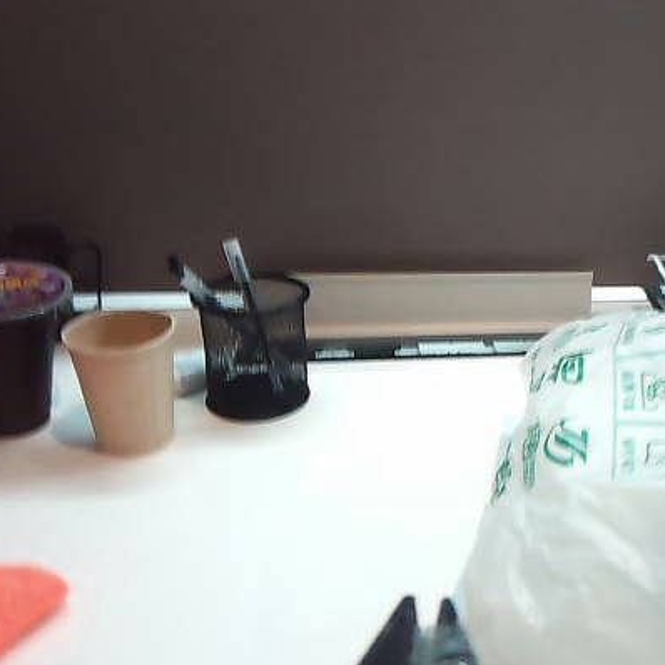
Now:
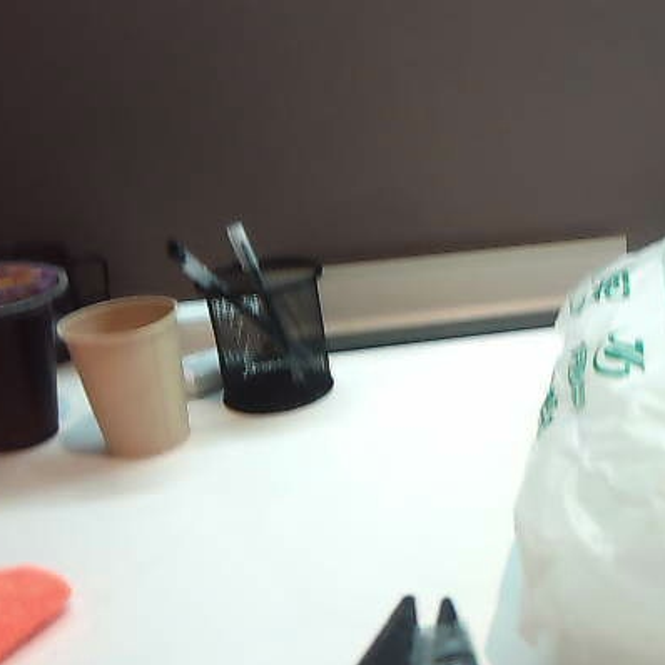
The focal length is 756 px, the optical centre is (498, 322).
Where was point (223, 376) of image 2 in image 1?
[207, 377]
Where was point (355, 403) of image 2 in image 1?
[330, 417]
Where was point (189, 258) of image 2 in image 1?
[187, 272]
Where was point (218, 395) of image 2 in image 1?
[201, 395]
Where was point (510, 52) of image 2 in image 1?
[503, 91]
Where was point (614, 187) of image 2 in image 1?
[587, 223]
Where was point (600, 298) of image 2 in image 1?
[557, 378]
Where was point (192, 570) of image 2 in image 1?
[176, 576]
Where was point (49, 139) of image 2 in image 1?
[54, 129]
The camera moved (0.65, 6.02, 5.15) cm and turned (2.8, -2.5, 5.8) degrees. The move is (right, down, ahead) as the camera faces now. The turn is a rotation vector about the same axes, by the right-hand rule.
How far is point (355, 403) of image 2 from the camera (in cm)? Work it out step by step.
In image 1: (330, 417)
Lens distortion: small
With the camera's turn undone = (330, 417) rotated by (-2.8, 2.5, -5.8) degrees = (375, 469)
Shift in y = 469 - 403 = 66 px
Pixels from centre = 469 - 322 = 147 px
Depth = (focal length × move down - pixels from centre × move ahead) / shift = (756 × 6.02 - 147 × 5.15) / 66 = (4551.12 - 757.05) / 66 = 3794.07 / 66 = 57.5 cm
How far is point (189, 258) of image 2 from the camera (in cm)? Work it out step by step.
In image 1: (187, 272)
Lens distortion: small
With the camera's turn undone = (187, 272) rotated by (-2.8, 2.5, -5.8) degrees = (224, 339)
Shift in y = 339 - 258 = 81 px
Pixels from centre = 339 - 322 = 17 px
Depth = (focal length × move down - pixels from centre × move ahead) / shift = (756 × 6.02 - 17 × 5.15) / 81 = (4551.12 - 87.55) / 81 = 4463.57 / 81 = 55.1 cm
